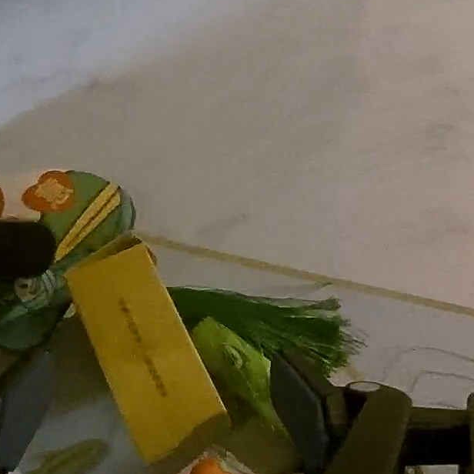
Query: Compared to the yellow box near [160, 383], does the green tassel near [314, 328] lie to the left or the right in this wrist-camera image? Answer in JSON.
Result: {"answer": "right"}
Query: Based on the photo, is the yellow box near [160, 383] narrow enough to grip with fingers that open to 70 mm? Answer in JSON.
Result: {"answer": true}
